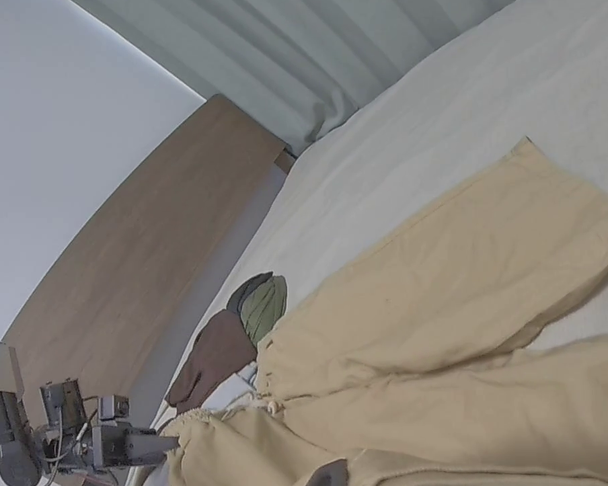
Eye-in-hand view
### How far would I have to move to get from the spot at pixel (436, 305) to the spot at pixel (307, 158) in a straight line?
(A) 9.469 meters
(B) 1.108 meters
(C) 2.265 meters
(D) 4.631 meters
(B) 1.108 meters

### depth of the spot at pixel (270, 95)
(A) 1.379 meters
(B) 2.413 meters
(A) 1.379 meters

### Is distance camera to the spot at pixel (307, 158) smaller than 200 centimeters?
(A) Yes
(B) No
(A) Yes

